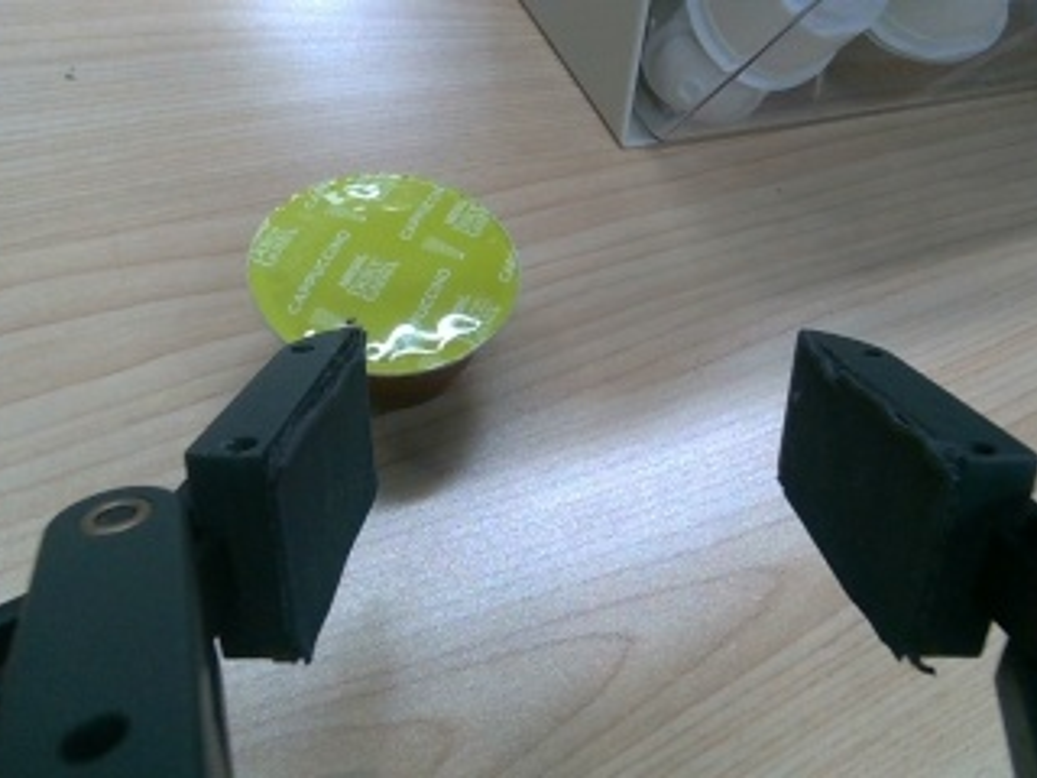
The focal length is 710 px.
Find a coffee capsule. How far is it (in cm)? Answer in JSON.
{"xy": [384, 267], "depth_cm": 14.1}
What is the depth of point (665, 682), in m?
0.14
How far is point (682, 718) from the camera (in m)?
0.14
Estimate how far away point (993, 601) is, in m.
0.07
